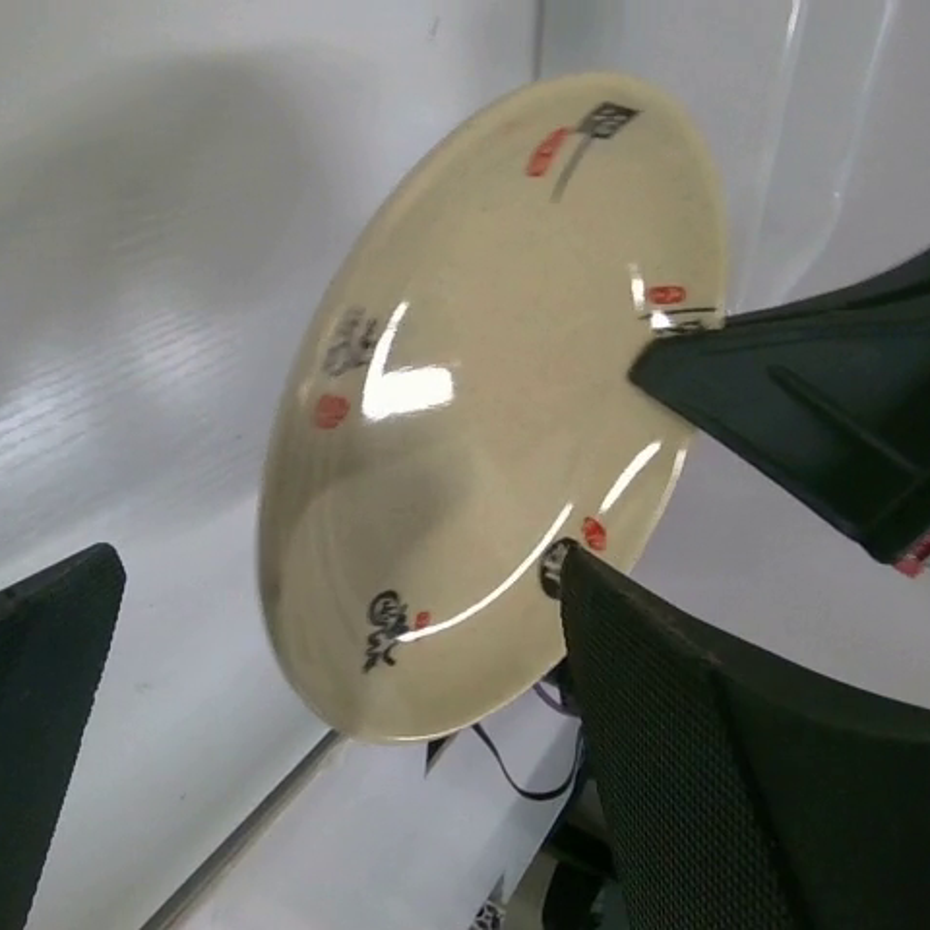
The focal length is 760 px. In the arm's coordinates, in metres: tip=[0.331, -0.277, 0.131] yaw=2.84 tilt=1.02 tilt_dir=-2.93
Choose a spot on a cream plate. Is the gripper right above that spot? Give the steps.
Cream plate: at (464, 434)
Going straight down, the gripper lands at: (328, 554)
Gap right in the image ~ 0.051 m
Gap up in the image ~ 0.008 m
Image right, in the arm's axes = (cos(yaw), sin(yaw)) = (cos(2.84), sin(2.84)) = (-0.955, 0.297)
Image up, in the arm's axes = (-sin(yaw), cos(yaw)) = (-0.297, -0.955)
Move = gap right * image right + gap up * image up = 0.051 * (-0.955, 0.297) + 0.008 * (-0.297, -0.955) = (-0.051, 0.008) m
Goal = tip + move = (0.331, -0.277) + (-0.051, 0.008) = (0.280, -0.269) m
Distance to move = sqrt((-0.051)**2 + 0.008**2) = 0.052 m
Lined up (within 0.02 m)? 0.052 >= 0.02, so no
